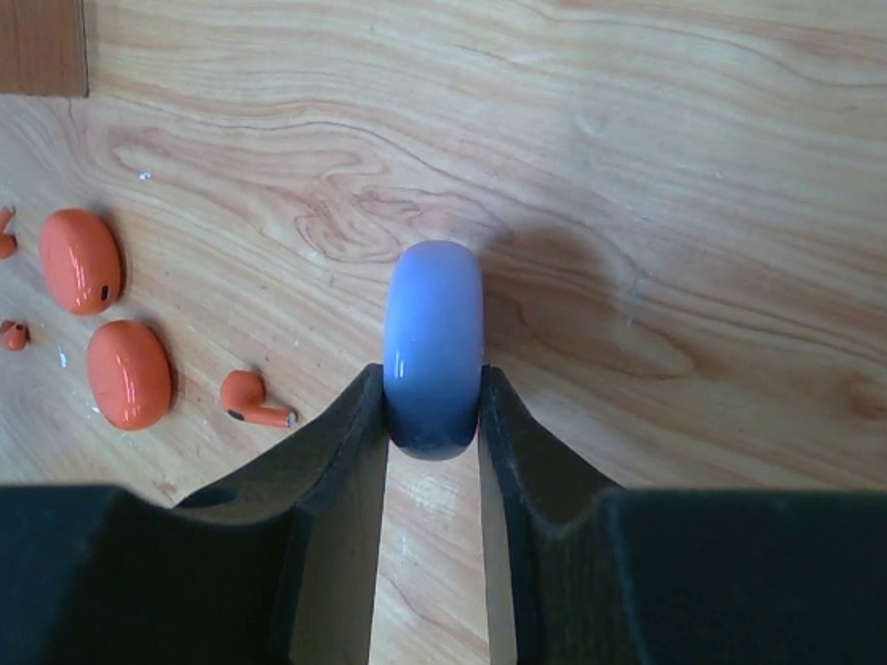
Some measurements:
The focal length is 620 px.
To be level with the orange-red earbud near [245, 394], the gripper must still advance 38 millimetres.
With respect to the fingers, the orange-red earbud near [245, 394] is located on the left.
